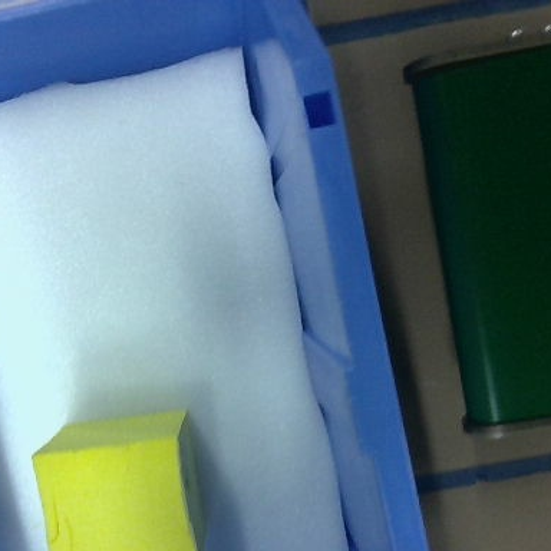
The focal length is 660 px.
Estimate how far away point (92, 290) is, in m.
0.313
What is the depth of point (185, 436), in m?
0.291
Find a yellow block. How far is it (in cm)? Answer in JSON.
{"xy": [121, 504], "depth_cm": 26.1}
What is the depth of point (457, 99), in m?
0.265
